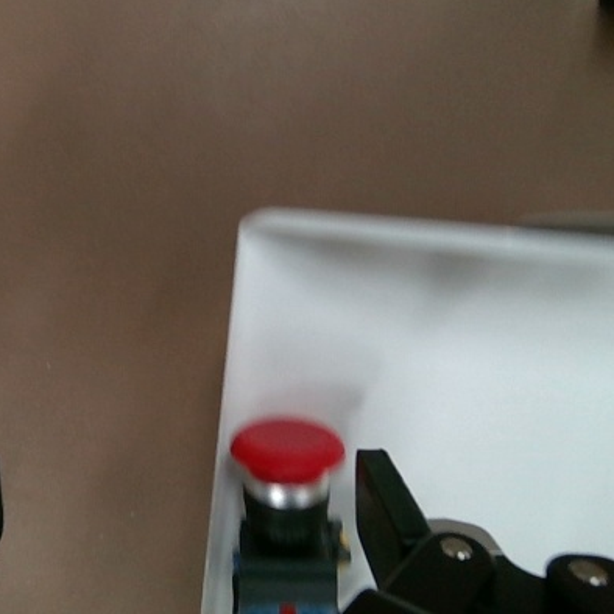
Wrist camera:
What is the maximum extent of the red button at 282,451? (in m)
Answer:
About 0.042 m.
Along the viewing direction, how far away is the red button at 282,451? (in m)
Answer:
About 0.223 m.
